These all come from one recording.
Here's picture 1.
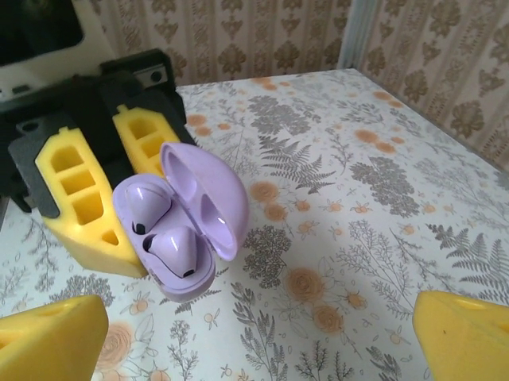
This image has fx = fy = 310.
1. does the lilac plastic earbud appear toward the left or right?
Left.
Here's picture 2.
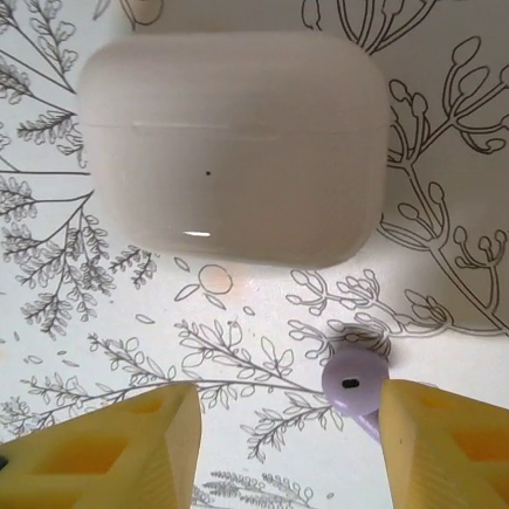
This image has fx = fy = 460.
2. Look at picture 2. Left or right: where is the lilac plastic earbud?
Right.
